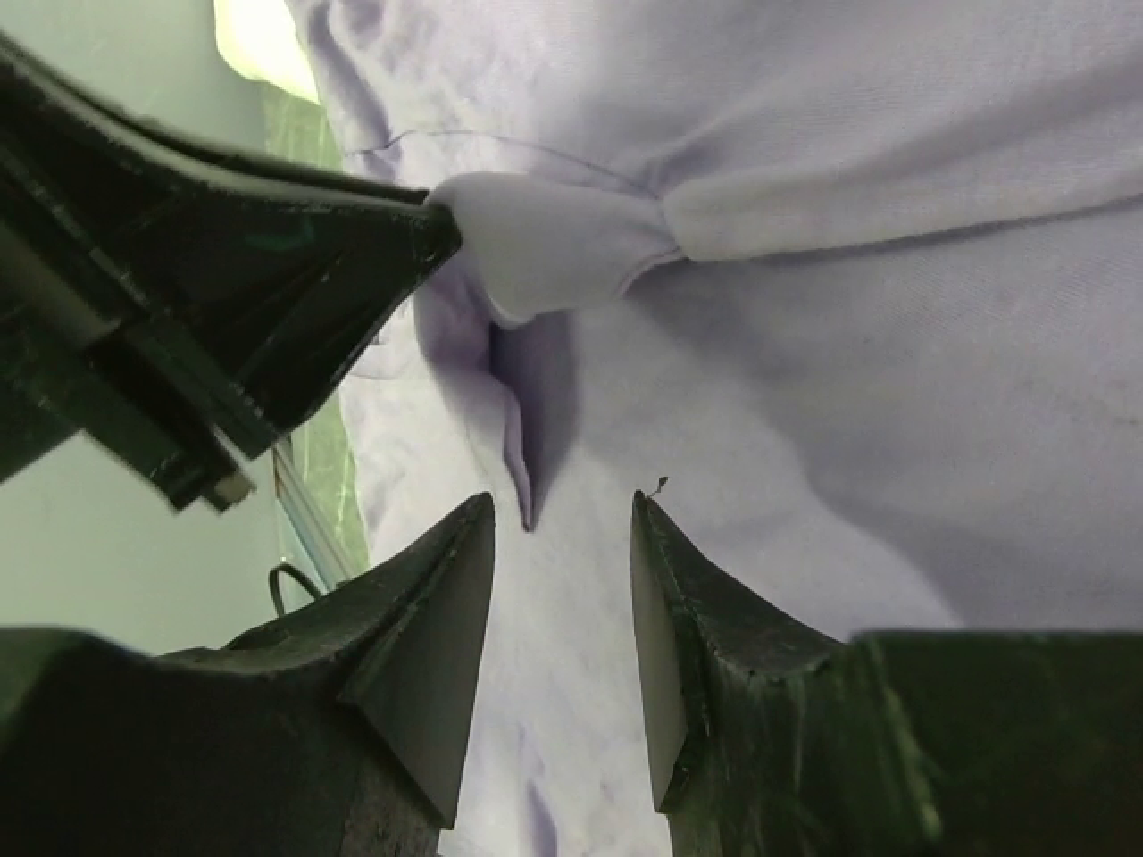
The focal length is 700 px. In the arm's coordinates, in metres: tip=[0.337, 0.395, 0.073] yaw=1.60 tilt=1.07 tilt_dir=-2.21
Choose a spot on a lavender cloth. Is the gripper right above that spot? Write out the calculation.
Lavender cloth: pixel (858, 357)
Spot straight below the gripper: (736, 463)
Gap right in the image ≈ 0.031 m
Gap up in the image ≈ 0.032 m
Image right, in the arm's axes = (cos(yaw), sin(yaw)) = (cos(1.60), sin(1.60)) = (-0.029, 1.000)
Image up, in the arm's axes = (-sin(yaw), cos(yaw)) = (-1.000, -0.029)
Move = gap right × image right + gap up × image up = 0.031 × (-0.029, 1.000) + 0.032 × (-1.000, -0.029) = (-0.033, 0.030) m
Target = tip + move = (0.337, 0.395) + (-0.033, 0.030) = (0.304, 0.425) m
Length of the move = √((-0.033)² + 0.030²) = 0.045 m
Lined up (within 0.02 m)? 0.045 ≥ 0.02, so no
